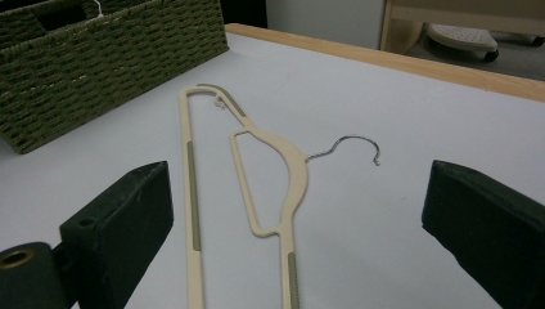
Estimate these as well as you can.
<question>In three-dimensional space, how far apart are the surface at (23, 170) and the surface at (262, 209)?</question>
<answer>0.313 m</answer>
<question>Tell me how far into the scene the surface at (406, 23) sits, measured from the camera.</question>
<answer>1.546 m</answer>
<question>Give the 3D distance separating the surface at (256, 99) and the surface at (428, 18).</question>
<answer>1.277 m</answer>
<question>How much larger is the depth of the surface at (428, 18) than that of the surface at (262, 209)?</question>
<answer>1.021 m</answer>
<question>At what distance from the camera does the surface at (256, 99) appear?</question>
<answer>0.401 m</answer>
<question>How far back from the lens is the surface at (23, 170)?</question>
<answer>0.344 m</answer>
